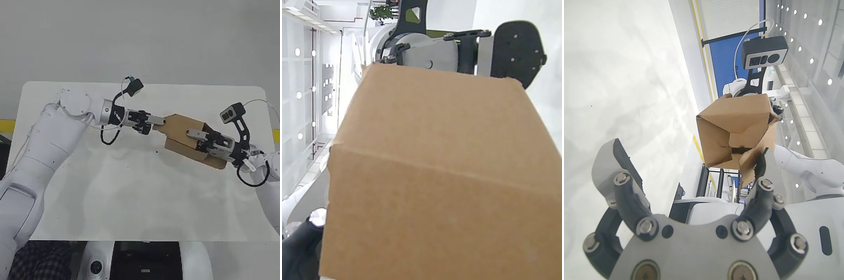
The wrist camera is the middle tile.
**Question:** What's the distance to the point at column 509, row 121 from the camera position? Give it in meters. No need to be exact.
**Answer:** Roughly 0.09 m.

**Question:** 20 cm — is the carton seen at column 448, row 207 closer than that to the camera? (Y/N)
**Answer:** Y.

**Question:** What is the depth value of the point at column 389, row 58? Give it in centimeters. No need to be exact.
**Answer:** Roughly 20 cm.

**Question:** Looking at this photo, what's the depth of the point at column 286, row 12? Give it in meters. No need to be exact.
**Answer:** Roughly 4.72 m.

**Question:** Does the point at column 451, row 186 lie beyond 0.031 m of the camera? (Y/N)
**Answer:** Y.

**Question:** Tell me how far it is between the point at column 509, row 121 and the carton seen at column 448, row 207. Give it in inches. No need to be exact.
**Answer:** Roughly 2 in.

